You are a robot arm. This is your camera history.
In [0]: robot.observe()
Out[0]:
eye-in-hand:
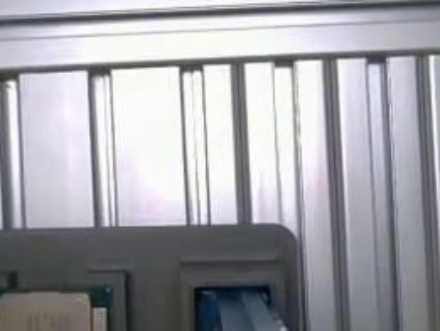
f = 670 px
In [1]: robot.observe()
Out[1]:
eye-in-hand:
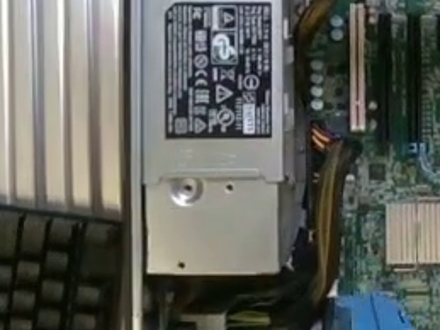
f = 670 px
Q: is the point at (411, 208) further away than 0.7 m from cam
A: No.
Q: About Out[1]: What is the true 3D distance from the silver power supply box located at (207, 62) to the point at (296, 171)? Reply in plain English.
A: 0.09 m or so.
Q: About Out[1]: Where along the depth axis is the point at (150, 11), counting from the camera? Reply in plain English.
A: About 0.33 m.
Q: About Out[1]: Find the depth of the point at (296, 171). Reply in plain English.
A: Roughly 0.38 m.
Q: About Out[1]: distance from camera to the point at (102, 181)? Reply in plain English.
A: Estimated at 0.50 m.
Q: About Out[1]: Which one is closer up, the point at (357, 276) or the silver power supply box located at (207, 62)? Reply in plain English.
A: Should be the silver power supply box located at (207, 62).
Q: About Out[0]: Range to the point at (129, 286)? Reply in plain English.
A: It's about 0.27 m away.
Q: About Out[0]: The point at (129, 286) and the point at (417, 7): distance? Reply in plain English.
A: They're about 0.17 m apart.
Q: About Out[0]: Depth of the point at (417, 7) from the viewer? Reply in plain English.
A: Maybe 0.29 m.
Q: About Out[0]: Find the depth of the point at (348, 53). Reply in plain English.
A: Estimated at 0.28 m.
